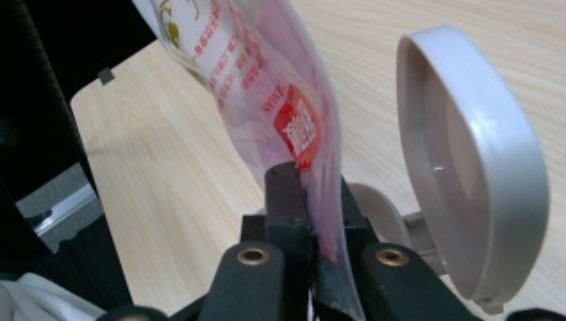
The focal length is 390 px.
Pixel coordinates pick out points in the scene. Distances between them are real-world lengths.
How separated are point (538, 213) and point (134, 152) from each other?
413 millimetres

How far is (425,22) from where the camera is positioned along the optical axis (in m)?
0.410

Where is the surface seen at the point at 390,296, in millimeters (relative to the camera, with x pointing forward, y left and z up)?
(62, -17, -22)

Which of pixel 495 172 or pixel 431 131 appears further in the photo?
pixel 431 131

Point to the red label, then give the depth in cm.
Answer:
(300, 136), 10.1 cm

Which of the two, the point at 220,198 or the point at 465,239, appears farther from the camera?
the point at 220,198

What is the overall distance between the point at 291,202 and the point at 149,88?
46.9 cm

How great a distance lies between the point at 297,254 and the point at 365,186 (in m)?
0.100

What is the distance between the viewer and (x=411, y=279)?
0.219 feet

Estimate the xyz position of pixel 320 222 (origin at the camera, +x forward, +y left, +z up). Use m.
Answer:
(0.084, -0.008, -0.013)

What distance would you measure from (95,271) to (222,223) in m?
0.211

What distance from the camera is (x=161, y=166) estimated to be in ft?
1.311

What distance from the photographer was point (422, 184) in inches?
6.20

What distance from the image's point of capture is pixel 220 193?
0.348 m

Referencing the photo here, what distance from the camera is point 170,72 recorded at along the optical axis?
519 mm

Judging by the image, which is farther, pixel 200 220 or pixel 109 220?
pixel 109 220

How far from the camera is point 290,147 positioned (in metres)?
0.117

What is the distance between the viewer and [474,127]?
0.284 feet
